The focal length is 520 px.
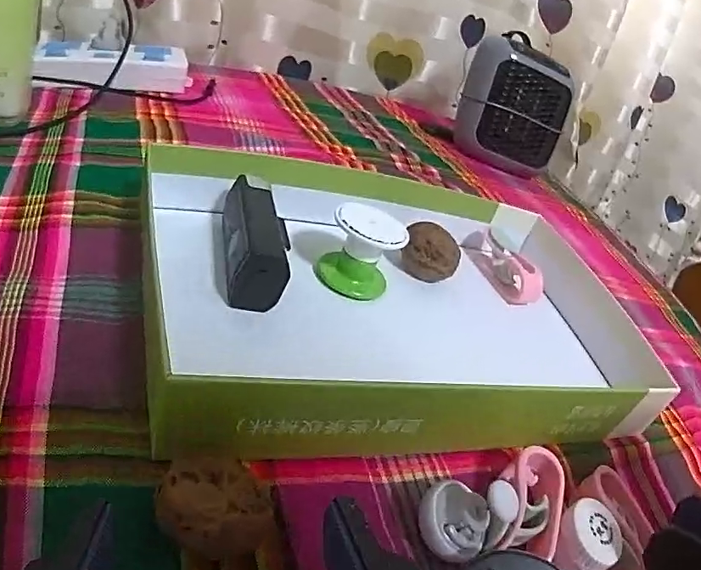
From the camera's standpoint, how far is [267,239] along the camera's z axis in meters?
0.199

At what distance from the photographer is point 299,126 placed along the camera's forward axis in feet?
1.346

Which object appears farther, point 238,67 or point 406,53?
point 406,53

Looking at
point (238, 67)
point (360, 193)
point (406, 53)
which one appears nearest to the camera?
point (360, 193)

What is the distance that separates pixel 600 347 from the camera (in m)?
0.272

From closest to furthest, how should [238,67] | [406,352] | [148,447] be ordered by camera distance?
[148,447] < [406,352] < [238,67]

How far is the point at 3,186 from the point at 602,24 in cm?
73.2

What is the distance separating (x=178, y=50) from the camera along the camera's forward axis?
43.2 centimetres

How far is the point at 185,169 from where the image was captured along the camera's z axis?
23.3 centimetres

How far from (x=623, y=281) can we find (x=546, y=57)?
0.233 m

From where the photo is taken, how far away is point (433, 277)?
26.3cm

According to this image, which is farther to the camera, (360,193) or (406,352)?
(360,193)

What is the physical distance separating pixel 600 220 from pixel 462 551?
51.0 cm

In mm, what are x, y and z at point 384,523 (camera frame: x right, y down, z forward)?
(13, 71, 147)

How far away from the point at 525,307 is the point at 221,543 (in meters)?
0.231

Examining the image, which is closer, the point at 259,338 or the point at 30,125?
the point at 259,338

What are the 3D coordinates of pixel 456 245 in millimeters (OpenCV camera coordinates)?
(54, -21, 264)

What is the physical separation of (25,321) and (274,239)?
99mm

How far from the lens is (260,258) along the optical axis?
0.620ft

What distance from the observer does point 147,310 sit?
0.166 meters

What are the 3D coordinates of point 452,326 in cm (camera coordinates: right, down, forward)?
(4.9, 1.8, 24.6)

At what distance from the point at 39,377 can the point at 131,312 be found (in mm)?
45

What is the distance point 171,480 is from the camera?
11.1cm
